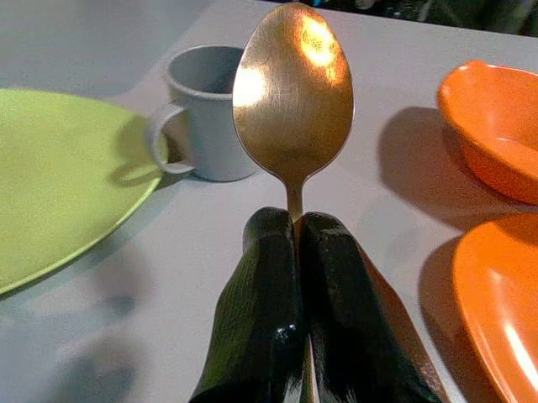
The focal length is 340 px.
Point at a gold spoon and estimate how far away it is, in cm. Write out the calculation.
Pixel: (293, 88)
Edges: (232, 93), (343, 144)
Span in the image = sqrt((343 - 232)^2 + (144 - 93)^2) = 122 px
Actual span: about 4.1 cm
Depth = focal length * actual span / span in the image = 340 * 4.1 / 122 = 11.4 cm
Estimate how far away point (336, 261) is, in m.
0.070
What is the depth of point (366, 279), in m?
0.066
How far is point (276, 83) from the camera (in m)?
0.114
